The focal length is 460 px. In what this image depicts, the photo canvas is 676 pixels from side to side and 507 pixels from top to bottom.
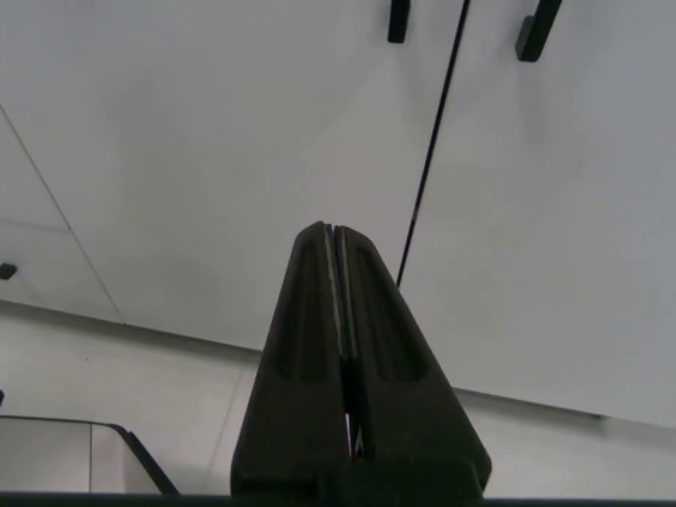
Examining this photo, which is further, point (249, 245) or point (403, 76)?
point (249, 245)

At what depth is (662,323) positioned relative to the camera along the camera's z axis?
1.787ft

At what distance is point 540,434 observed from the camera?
0.771m

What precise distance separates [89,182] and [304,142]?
0.248 m

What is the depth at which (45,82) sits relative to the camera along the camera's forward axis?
0.385 m

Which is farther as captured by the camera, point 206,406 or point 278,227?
point 206,406

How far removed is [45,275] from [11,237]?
0.272 feet

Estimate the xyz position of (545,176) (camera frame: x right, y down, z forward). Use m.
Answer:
(0.177, -0.066, 0.411)

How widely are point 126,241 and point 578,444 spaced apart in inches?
29.63

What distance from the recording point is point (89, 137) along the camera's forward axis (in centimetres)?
42.7

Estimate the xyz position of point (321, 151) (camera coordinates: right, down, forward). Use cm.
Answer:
(-1.5, -9.1, 41.4)

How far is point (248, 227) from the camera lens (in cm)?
50.1

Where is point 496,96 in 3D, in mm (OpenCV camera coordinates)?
(119, -119, 358)

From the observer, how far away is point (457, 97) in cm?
36.2

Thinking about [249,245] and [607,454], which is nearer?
[249,245]

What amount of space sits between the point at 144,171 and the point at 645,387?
2.265ft

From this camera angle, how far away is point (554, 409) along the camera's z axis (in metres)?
0.804

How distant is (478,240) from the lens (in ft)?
1.572

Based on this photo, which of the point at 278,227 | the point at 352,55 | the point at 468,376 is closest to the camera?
the point at 352,55

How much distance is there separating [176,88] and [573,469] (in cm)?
77.9

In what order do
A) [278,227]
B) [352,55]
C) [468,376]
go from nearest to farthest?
1. [352,55]
2. [278,227]
3. [468,376]

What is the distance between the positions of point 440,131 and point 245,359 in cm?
56.1

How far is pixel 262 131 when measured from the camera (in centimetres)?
40.2
